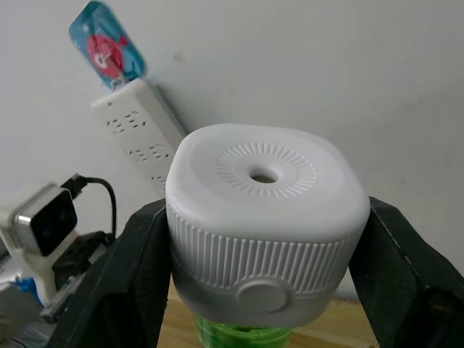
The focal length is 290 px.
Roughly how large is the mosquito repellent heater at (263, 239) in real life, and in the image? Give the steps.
Physical size ≈ 6.6 cm
Edge pixels: (257, 325), (273, 128)
Size in pixels = √((273 - 257)² + (325 - 128)²) = 198 px
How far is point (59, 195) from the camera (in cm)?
22.3
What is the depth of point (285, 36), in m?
0.25
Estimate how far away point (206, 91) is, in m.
0.30
